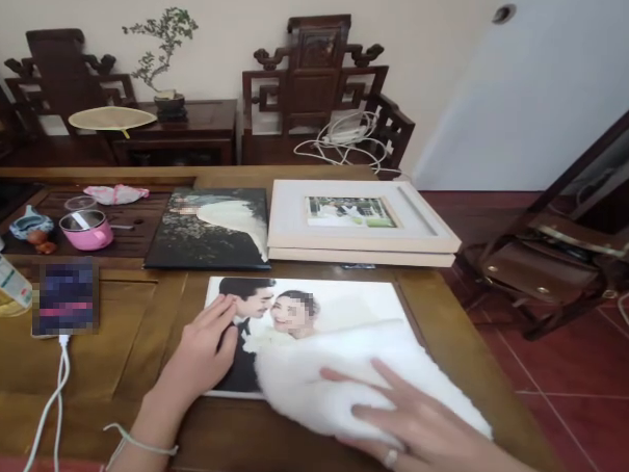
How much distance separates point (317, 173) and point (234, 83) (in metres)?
0.956

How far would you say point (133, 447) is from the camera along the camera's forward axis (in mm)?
248

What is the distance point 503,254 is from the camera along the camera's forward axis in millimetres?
1109

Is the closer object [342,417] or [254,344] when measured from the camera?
[342,417]

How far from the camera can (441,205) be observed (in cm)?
262.6

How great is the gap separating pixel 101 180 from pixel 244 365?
0.705 m

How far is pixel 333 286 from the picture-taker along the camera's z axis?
482mm

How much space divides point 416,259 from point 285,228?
195 millimetres

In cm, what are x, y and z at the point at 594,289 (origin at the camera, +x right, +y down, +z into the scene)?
(74.0, 20.1, 116.4)

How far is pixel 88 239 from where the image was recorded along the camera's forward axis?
513 millimetres

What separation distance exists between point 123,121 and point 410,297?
45.52 inches

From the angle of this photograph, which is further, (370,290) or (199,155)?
(199,155)

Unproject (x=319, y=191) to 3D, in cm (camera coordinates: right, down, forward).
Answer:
(0.6, -11.5, 67.3)

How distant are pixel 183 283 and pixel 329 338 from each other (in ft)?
0.777

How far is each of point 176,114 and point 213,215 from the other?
85.9 centimetres

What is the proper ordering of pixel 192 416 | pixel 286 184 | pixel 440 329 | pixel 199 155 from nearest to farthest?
pixel 192 416
pixel 440 329
pixel 286 184
pixel 199 155

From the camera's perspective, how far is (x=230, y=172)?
80.3 cm

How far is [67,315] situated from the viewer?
34.4 cm

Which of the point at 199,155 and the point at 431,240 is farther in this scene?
the point at 199,155

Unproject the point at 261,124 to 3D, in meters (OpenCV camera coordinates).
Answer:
(-0.249, -0.690, 1.575)

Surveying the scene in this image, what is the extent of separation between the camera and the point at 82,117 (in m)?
1.030

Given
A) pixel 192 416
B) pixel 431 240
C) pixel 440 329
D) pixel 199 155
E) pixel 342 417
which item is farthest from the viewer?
pixel 199 155

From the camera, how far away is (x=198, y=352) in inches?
12.73
